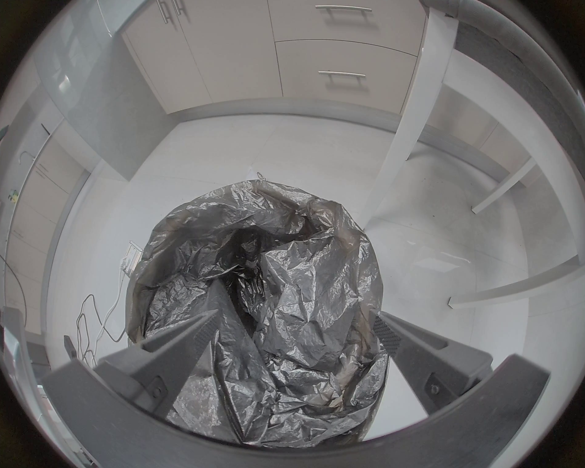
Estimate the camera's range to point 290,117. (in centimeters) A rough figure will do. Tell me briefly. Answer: Looks like 63 cm.
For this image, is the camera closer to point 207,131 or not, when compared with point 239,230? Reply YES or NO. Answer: NO
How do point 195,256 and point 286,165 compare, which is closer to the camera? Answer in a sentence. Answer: Pretty sure it's point 195,256.
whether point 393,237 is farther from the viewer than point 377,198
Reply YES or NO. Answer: YES
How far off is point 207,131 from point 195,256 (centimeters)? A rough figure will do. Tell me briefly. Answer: Somewhere around 83 cm.
